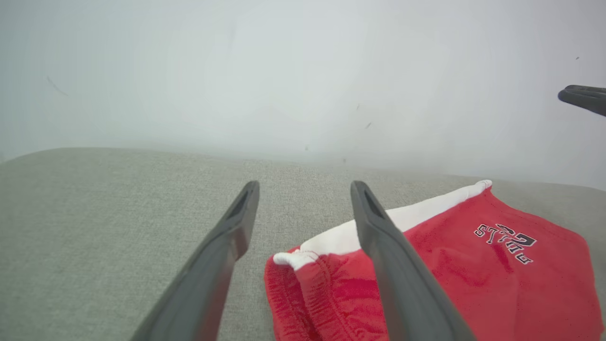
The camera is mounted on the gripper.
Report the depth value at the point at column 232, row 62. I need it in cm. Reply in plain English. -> It's about 37.3 cm away.
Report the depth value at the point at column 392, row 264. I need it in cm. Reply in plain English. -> It's about 6.5 cm away.
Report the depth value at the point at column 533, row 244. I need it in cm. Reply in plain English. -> It's about 21.1 cm away.
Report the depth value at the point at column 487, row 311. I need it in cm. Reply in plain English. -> It's about 15.8 cm away.
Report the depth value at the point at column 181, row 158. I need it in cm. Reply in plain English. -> It's about 30.1 cm away.
